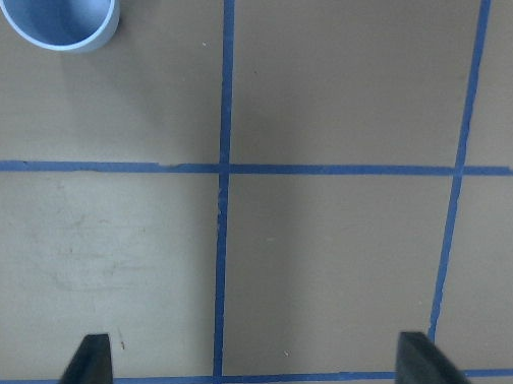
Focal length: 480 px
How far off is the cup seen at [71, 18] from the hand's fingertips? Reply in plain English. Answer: The cup seen at [71, 18] sits 14.5 in from the gripper's fingertips.
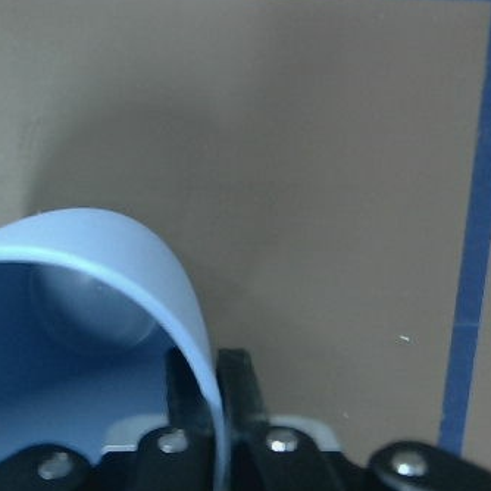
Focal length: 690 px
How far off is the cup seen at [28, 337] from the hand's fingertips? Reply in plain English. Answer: The cup seen at [28, 337] sits 3.4 in from the gripper's fingertips.
